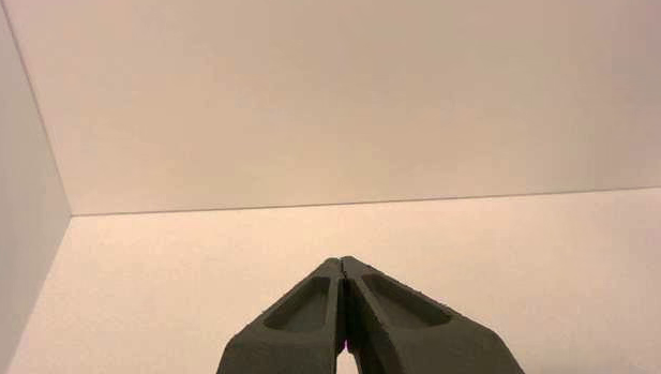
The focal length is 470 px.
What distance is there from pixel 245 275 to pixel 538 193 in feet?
1.689

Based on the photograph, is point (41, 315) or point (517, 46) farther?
point (517, 46)

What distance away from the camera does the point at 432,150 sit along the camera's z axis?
28.37 inches

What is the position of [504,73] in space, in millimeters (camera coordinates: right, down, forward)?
(242, -159, 662)

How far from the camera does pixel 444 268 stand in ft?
2.150

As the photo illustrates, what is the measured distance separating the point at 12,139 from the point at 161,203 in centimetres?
22.2

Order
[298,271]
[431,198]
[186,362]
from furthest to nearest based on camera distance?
[431,198] > [298,271] > [186,362]

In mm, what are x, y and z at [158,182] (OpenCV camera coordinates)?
(-257, -6, 680)

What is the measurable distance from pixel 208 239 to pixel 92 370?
229 millimetres

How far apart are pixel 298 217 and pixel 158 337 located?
0.272 meters

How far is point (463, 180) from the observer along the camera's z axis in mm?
764

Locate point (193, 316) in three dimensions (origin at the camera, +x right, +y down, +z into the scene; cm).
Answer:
(-17.0, 16.1, 56.5)

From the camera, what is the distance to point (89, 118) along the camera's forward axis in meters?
0.607

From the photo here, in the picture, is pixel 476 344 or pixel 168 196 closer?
pixel 476 344

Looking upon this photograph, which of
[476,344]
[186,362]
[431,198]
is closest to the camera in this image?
[476,344]

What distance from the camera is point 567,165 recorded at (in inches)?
30.67

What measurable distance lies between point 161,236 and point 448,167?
1.482ft

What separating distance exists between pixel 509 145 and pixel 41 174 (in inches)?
26.69

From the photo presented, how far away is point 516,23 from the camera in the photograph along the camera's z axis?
623 mm

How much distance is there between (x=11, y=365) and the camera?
1.623ft

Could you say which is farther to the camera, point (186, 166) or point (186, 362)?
point (186, 166)

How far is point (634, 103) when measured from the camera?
2.388ft

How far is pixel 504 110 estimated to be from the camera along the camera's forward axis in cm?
69.8
